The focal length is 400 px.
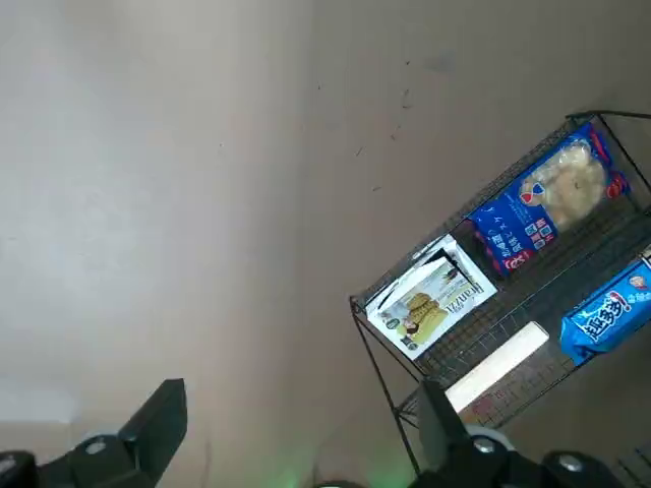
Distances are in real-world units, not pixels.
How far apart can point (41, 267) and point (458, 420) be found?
668mm

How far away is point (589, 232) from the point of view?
0.564m

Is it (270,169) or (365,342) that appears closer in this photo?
(270,169)

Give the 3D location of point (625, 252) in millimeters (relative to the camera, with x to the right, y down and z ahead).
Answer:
(434, 10, 569)

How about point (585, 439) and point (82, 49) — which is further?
point (585, 439)

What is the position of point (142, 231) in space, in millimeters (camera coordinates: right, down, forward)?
(-269, -21, 574)

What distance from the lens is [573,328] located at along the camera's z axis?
39.1 cm

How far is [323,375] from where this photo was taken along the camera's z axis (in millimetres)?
621

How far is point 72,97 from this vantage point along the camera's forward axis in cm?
53.4

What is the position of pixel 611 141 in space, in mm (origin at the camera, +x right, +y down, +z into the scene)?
(393, -144, 539)

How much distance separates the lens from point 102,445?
96mm

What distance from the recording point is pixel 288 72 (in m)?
0.525

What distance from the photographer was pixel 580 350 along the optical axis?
393 mm

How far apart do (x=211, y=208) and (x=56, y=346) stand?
338 millimetres

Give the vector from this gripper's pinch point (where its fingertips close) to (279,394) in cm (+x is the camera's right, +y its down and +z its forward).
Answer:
(-6.8, 18.5, 47.4)

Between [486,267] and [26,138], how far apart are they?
0.674 metres

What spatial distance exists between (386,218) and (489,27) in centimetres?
28.3

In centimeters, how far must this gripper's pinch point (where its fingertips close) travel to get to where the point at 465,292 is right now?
42.4

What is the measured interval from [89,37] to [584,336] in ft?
2.263

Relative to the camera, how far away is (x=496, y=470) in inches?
3.43

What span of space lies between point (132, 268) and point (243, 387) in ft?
0.827

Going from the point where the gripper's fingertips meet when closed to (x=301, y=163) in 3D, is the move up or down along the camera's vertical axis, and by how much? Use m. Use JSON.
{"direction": "up", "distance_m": 0.170}

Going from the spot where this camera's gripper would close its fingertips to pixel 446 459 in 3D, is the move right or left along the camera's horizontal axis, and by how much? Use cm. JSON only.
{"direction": "right", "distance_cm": 3.8}

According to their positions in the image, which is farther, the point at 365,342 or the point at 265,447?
the point at 265,447

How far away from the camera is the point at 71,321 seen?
0.606 metres
